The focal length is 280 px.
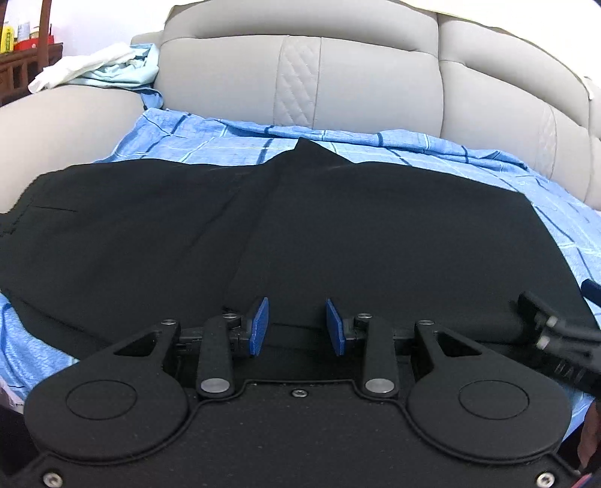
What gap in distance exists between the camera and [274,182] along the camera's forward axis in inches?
10.37

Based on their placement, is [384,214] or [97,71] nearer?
[384,214]

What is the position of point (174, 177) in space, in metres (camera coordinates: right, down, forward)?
(-0.130, -0.062, 0.271)

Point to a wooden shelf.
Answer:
(23, 64)

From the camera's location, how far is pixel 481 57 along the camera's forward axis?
1.608ft

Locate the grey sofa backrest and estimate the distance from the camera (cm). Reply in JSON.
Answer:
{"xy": [357, 83], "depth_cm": 51.9}

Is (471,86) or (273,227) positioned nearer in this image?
(273,227)

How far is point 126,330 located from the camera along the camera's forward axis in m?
0.145

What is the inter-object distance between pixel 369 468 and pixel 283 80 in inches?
24.06

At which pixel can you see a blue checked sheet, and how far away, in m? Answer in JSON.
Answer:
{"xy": [210, 143], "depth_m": 0.448}

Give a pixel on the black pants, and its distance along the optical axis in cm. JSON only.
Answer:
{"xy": [301, 233], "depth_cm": 22.2}

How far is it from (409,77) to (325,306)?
57.9cm

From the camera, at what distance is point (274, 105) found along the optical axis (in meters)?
0.540

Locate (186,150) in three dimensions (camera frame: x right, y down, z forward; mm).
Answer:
(-173, -133, 401)

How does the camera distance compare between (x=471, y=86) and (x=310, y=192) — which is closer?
(x=310, y=192)

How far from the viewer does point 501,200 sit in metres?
0.262

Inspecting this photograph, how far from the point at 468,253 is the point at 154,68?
739 mm

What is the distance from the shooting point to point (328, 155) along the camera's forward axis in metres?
0.317

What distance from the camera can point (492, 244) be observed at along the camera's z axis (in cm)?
22.3

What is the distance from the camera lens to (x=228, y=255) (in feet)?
0.657

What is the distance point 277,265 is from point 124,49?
2.462ft
